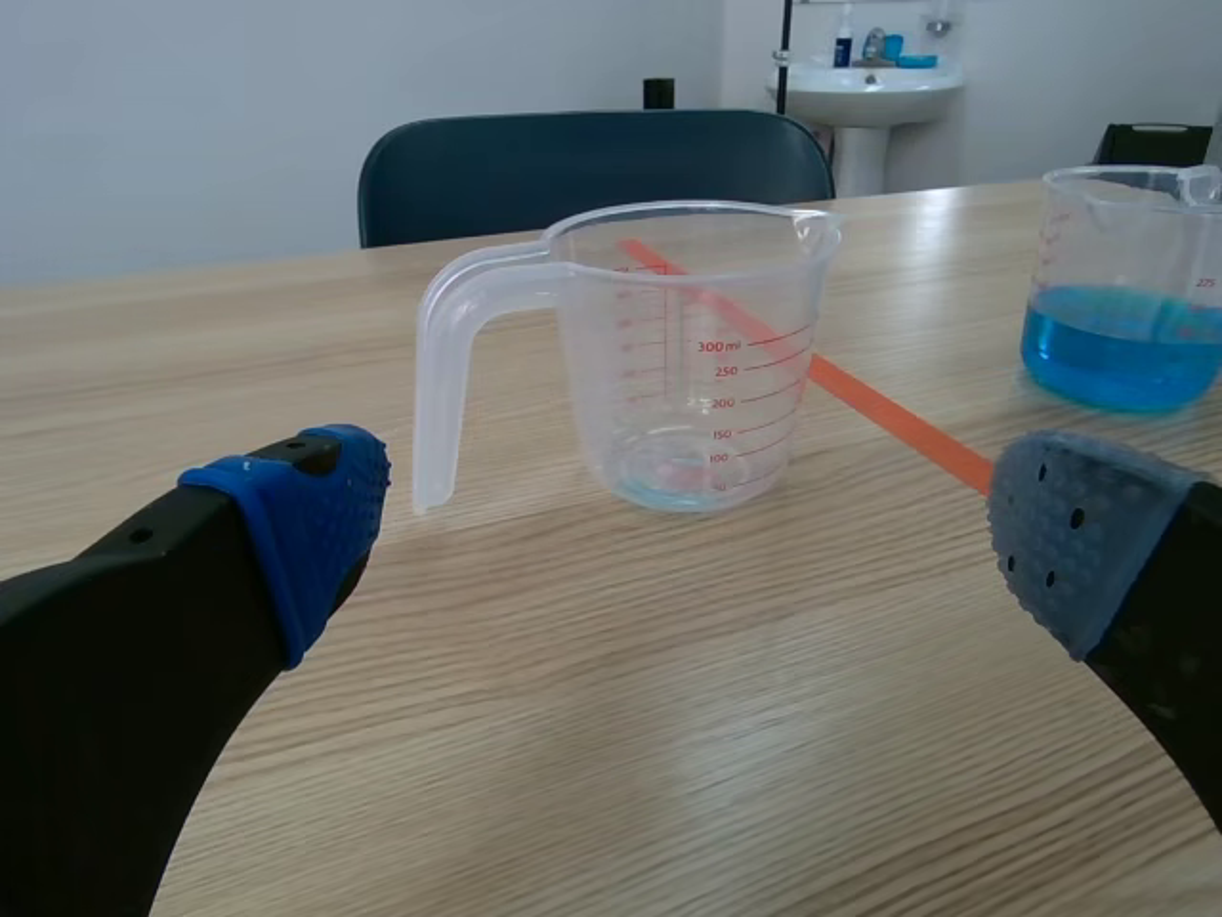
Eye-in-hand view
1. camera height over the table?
~0.142 m.
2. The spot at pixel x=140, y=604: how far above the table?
~0.097 m.
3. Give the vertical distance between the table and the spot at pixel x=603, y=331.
~0.065 m.
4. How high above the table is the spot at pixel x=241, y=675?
~0.079 m.
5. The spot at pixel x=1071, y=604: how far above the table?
~0.080 m.
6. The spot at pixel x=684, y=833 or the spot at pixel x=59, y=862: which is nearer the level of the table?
The spot at pixel x=684, y=833.
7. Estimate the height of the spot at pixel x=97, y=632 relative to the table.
~0.098 m.
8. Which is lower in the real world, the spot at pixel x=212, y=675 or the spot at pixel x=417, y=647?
The spot at pixel x=417, y=647.
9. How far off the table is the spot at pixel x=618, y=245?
~0.076 m.
